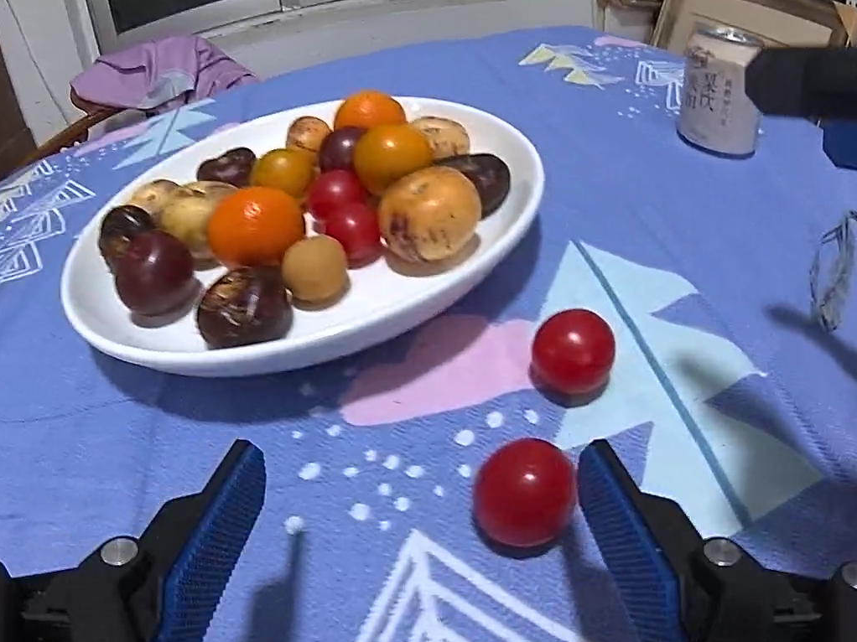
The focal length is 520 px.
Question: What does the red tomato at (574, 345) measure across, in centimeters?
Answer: 2.9 cm

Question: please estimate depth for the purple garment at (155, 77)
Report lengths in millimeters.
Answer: 898 mm

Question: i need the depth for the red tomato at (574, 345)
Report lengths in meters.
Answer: 0.169 m

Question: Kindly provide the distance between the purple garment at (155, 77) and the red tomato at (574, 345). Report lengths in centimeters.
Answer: 108.1 cm

